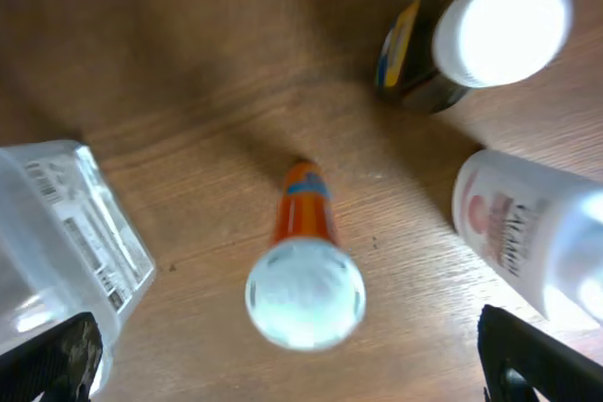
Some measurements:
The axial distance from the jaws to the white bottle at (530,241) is 5.6 centimetres.
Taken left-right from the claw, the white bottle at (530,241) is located 10.5 centimetres right.
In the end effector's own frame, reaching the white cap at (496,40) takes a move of 6.4 centimetres right, 7.0 centimetres up and 4.2 centimetres forward.
